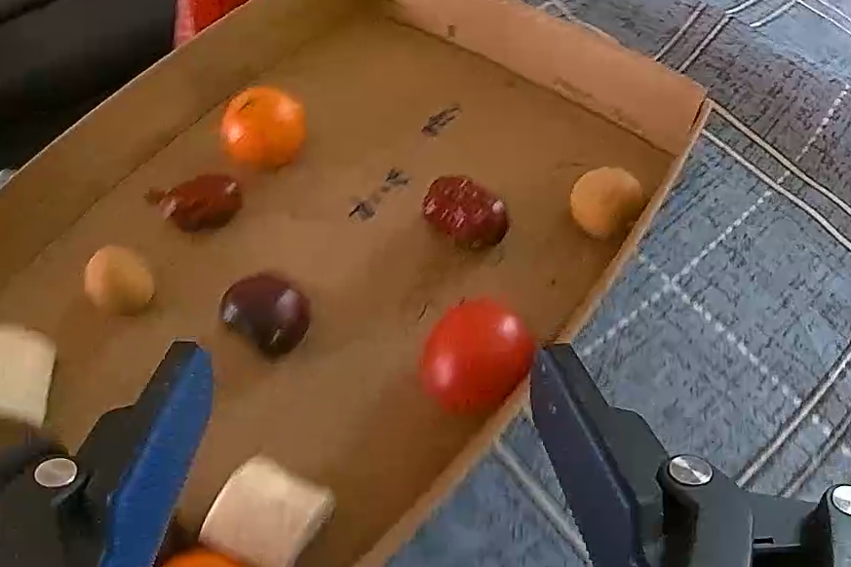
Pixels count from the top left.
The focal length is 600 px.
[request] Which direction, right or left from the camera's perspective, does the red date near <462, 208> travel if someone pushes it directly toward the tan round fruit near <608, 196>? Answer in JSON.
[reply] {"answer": "right"}
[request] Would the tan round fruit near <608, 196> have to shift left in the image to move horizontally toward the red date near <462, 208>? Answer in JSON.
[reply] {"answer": "yes"}
